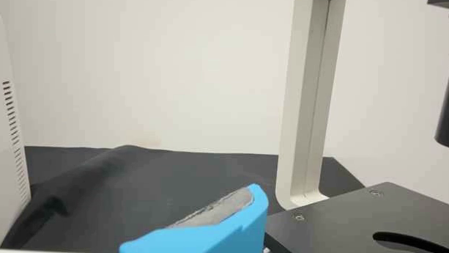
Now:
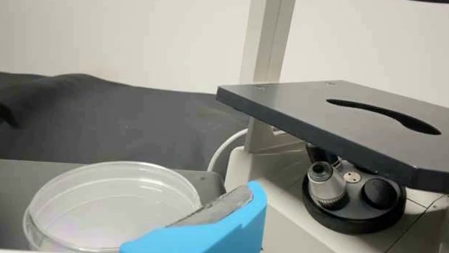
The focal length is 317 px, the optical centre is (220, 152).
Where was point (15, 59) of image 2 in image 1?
[69, 134]
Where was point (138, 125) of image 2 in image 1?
[179, 201]
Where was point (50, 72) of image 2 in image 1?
[99, 144]
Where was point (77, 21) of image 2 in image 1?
[122, 97]
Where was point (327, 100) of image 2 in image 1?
[374, 237]
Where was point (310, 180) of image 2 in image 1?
out of view
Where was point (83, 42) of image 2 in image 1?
[128, 115]
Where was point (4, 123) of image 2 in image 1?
[55, 215]
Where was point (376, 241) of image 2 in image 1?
out of view
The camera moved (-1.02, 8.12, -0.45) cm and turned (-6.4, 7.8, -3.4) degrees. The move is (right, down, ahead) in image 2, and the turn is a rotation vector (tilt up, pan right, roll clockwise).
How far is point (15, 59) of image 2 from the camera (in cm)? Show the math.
In image 1: (69, 134)
Lens distortion: small
With the camera's turn undone = (69, 134) rotated by (6.4, -7.8, 3.4) degrees = (12, 84)
Parallax in y = 84 - 59 = 25 px
Pixels from centre = 84 - 152 = -68 px
Depth = (focal length × move down - pixels from centre × move ahead) / parallax = (317 × 8.12 - (-68) × (-0.45)) / 25 = (2574.04 - 30.6) / 25 = 2543.44 / 25 = 101.7 cm
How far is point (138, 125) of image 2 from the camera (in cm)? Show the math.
In image 1: (179, 201)
Lens distortion: small
With the camera's turn undone = (179, 201) rotated by (6.4, -7.8, 3.4) degrees = (133, 162)
Parallax in y = 162 - 125 = 37 px
Pixels from centre = 162 - 152 = 10 px
Depth = (focal length × move down - pixels from centre × move ahead) / parallax = (317 × 8.12 - 10 × (-0.45)) / 37 = (2574.04 - (-4.5)) / 37 = 2578.54 / 37 = 69.7 cm
